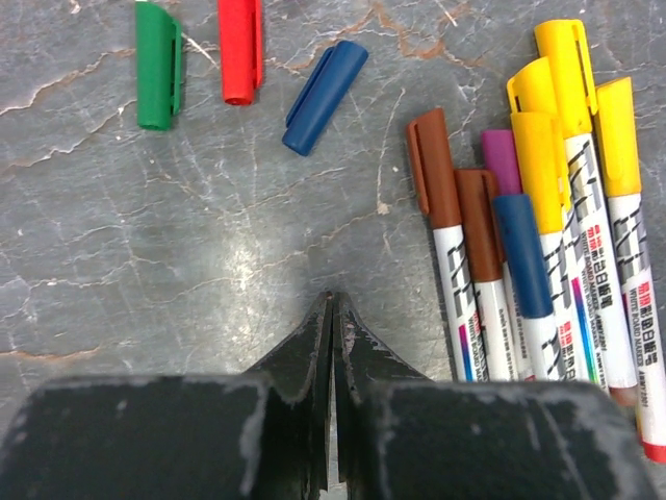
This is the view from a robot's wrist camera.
camera depth of point (389, 218):
0.151 meters.
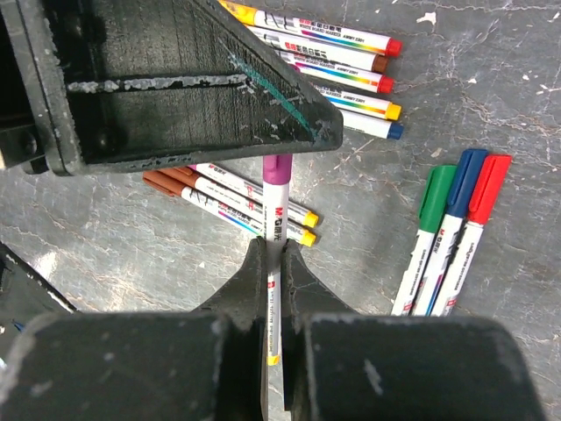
camera depth of point (275, 388):
0.088 meters.
